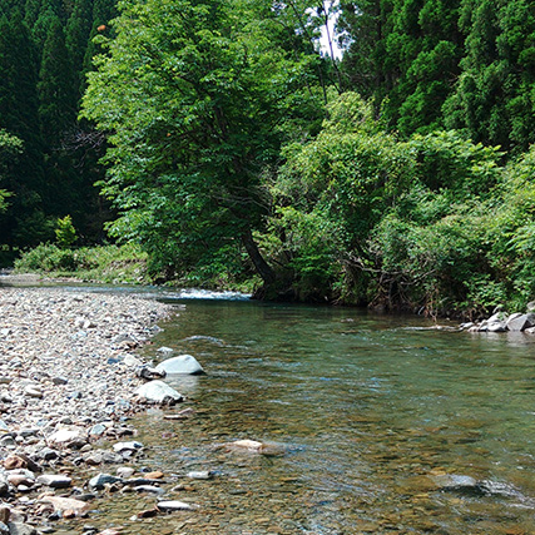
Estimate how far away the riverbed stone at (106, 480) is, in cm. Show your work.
Edge pixels: (88, 487), (117, 476)
Real span ≈ 16.9 cm
Apparent span = sqrt((117 - 88)^2 + (487 - 476)^2) = 31 px
Focal length ≈ 540 px
Depth = focal length * real span / apparent span = 540 * 16.9 / 31 = 294.4 cm
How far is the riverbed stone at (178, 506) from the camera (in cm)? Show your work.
Edge pixels: (156, 506), (195, 506)
Real span ≈ 19.8 cm
Apparent span = 195 - 156 = 39 px
Depth = focal length * real span / apparent span = 540 * 19.8 / 39 = 274.2 cm
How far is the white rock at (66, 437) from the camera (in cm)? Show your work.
Edge pixels: (47, 438), (87, 438)
Real span ≈ 26.6 cm
Apparent span = 87 - 47 = 40 px
Depth = focal length * real span / apparent span = 540 * 26.6 / 40 = 359.1 cm
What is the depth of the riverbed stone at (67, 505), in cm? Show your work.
Edge pixels: (39, 501), (88, 507)
Real span ≈ 24.9 cm
Apparent span = sqrt((88 - 39)^2 + (507 - 501)^2) = 49 px
Depth = focal length * real span / apparent span = 540 * 24.9 / 49 = 274.4 cm
